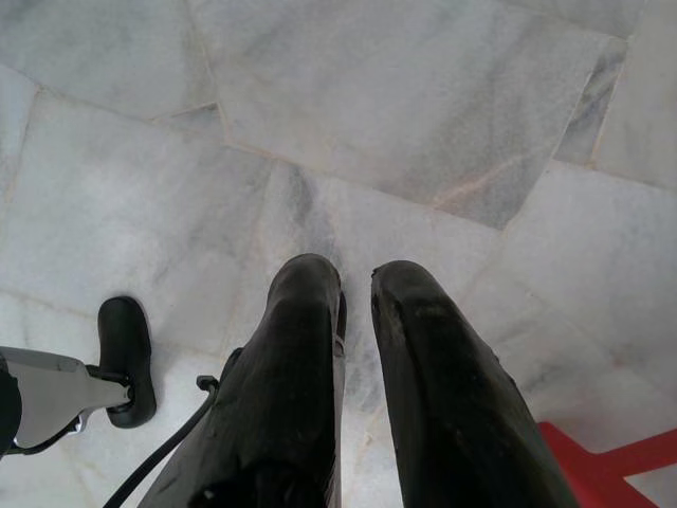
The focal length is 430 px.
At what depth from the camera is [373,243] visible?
0.642m

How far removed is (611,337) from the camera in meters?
0.640

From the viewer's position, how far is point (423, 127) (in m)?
0.638

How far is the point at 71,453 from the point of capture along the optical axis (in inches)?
26.14

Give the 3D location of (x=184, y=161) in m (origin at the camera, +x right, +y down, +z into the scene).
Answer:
(-0.227, -0.132, 0.649)

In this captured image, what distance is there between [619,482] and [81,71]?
2.990ft

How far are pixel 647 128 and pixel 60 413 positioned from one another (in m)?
0.843

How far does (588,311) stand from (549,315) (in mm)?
60

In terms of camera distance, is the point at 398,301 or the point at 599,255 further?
the point at 599,255

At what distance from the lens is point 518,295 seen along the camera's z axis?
25.18 inches

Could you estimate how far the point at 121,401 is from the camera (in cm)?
57.5

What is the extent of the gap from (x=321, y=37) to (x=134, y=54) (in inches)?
11.16

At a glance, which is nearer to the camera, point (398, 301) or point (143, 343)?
point (398, 301)

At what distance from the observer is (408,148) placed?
63.9 centimetres

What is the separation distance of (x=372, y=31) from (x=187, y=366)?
579mm

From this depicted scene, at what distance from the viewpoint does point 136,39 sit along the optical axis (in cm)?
64.8

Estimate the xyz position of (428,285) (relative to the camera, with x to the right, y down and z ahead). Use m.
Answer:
(0.019, 0.007, 0.086)

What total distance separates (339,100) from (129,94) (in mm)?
318

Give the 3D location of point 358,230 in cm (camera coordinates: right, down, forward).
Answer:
(3.6, -2.8, 64.2)

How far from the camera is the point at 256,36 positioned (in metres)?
0.643

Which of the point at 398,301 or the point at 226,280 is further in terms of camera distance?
the point at 226,280
